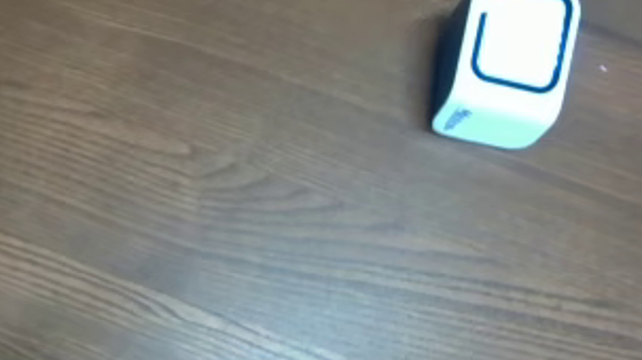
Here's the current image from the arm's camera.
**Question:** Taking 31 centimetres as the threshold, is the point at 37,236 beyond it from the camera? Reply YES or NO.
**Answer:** YES

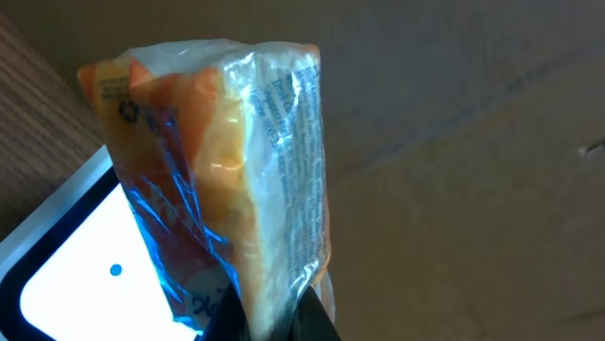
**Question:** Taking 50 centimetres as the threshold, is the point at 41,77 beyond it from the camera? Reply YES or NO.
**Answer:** NO

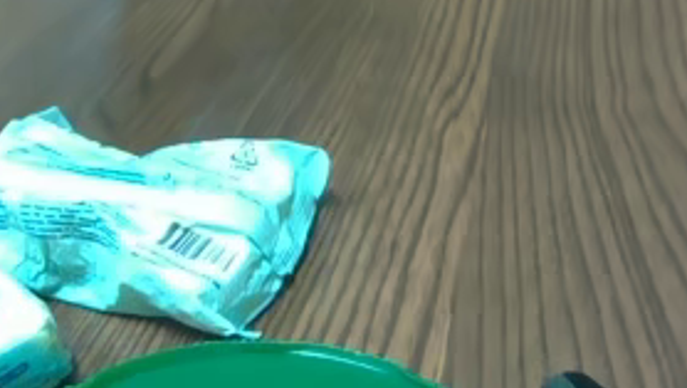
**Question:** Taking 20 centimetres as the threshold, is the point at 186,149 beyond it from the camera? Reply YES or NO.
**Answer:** YES

